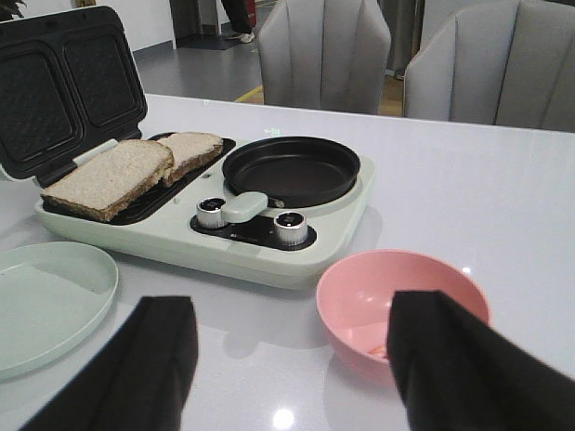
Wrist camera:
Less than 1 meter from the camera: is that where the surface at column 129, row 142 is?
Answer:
yes
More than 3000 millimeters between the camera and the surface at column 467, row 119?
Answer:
no
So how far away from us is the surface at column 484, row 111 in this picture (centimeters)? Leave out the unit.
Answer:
125.5
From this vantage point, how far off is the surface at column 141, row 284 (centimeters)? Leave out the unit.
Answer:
48.1
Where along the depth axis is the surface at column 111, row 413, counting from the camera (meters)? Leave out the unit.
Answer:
0.070
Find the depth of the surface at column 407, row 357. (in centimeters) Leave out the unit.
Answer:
9.5
